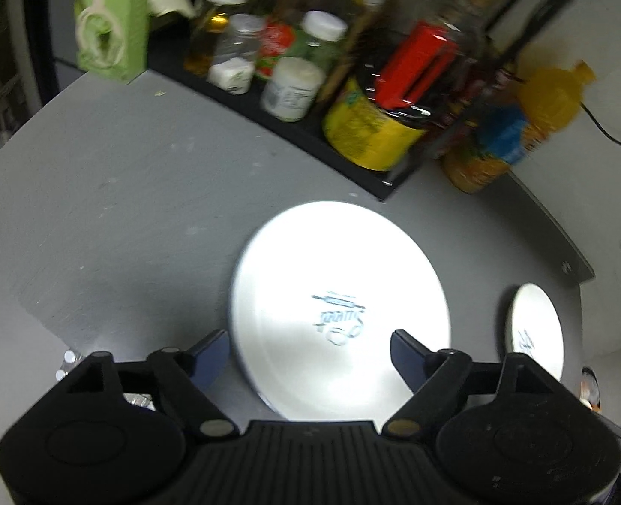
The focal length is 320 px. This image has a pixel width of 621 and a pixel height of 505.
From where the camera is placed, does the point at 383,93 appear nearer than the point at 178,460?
No

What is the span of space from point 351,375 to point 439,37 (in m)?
0.293

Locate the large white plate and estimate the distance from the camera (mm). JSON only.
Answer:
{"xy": [339, 306], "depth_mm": 282}

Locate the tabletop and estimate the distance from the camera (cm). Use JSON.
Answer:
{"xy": [120, 212], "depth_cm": 24.2}

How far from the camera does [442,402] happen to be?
6.9cm

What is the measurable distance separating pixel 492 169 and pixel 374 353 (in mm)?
306

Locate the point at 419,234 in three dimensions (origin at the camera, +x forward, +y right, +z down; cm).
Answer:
(36.9, 13.1, -2.1)

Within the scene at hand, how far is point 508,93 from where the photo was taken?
1.048ft

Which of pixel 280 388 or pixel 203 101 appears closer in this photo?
pixel 280 388

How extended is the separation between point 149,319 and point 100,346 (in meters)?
0.047

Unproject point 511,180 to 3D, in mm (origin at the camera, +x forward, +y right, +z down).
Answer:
(461, 344, -124)

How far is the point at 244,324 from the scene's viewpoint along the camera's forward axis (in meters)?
0.219

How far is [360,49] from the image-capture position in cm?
28.0

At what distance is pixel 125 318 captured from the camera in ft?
0.702

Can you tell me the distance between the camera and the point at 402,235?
29.6 cm

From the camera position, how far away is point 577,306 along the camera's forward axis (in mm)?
509

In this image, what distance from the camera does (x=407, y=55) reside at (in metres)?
0.220

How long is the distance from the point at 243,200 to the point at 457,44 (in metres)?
0.240

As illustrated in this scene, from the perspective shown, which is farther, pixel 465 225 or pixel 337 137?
pixel 465 225
